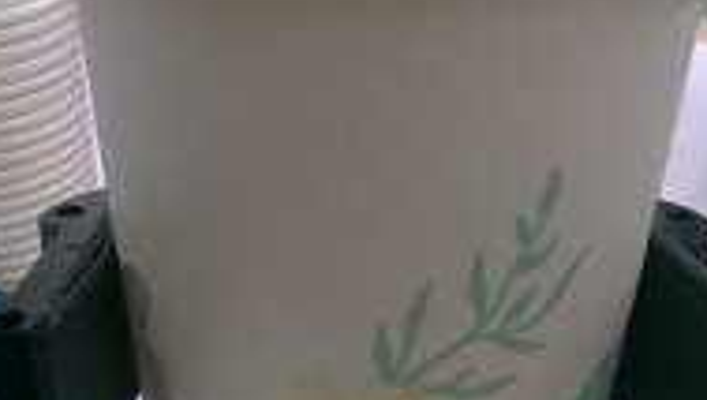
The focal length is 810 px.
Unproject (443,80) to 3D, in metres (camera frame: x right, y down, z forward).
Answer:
(0.006, -0.009, 0.060)

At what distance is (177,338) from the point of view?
0.08 meters

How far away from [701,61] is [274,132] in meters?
0.54

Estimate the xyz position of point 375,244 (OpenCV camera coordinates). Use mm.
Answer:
(2, 4, 65)

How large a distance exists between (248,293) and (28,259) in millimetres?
216

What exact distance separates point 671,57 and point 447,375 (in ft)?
0.11

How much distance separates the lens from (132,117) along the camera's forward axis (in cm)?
6.9

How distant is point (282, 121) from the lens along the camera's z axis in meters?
0.06

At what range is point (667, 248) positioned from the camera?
85mm

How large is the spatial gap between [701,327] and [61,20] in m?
0.22

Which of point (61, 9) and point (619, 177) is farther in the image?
point (61, 9)

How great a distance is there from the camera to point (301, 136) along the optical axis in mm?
61

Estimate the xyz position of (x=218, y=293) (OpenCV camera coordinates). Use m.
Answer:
(-0.012, 0.008, 0.070)

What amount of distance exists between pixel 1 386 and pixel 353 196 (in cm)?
3.6

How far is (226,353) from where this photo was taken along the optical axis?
7.3 cm

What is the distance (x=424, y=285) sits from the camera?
6.7 centimetres

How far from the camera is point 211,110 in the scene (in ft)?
0.21

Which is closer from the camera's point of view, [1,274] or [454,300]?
[454,300]

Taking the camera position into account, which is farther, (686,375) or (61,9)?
(61,9)

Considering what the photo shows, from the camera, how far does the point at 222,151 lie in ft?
0.21
